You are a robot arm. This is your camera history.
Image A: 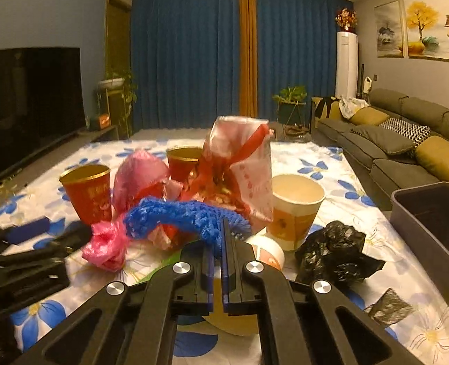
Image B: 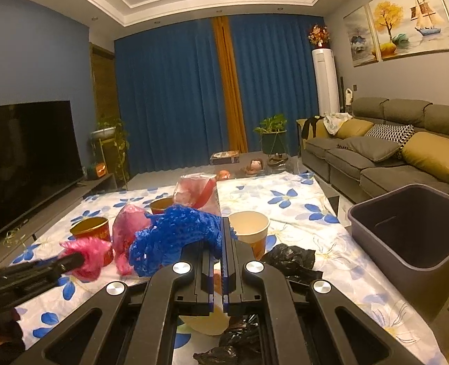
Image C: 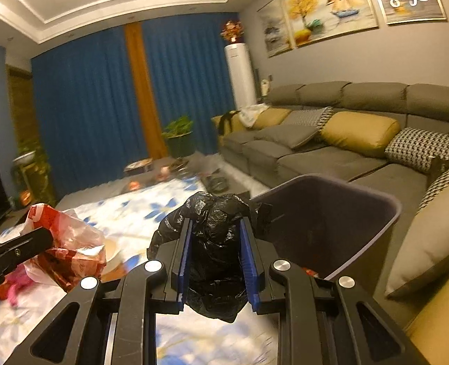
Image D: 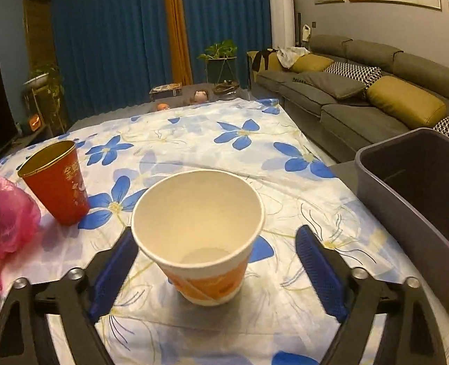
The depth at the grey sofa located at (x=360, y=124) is 102 centimetres.
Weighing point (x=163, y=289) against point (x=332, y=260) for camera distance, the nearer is point (x=332, y=260).
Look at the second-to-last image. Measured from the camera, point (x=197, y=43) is 284 centimetres away.
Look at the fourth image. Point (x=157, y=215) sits 12 centimetres from the camera.
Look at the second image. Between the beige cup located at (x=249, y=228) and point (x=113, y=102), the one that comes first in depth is the beige cup located at (x=249, y=228).
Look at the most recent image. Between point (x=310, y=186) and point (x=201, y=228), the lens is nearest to point (x=201, y=228).
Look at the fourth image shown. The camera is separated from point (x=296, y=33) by 248 centimetres.
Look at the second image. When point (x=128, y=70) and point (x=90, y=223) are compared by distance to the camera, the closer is point (x=90, y=223).
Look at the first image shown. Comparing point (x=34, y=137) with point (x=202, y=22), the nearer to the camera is point (x=34, y=137).
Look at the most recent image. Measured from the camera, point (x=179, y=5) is 210 centimetres away.
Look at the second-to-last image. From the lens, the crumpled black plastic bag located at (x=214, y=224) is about 11 centimetres away.
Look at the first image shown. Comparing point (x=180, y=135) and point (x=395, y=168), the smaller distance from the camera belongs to point (x=395, y=168).
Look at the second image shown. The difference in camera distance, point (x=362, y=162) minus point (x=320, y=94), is -143 centimetres.
